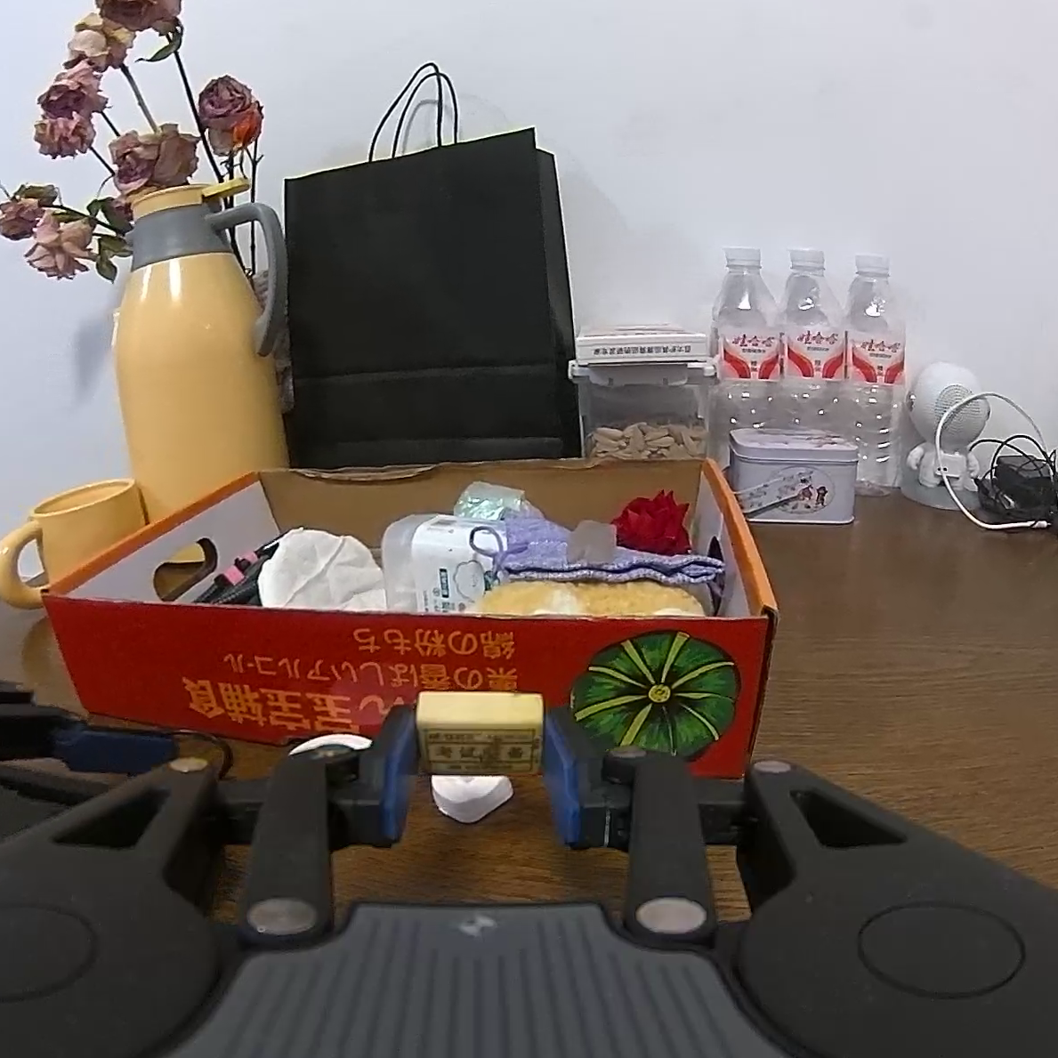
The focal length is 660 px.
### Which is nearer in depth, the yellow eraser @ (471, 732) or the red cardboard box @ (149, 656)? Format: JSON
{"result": "yellow eraser"}

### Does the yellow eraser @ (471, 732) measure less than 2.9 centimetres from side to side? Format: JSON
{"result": true}

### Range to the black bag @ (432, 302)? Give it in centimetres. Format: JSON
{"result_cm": 53.7}

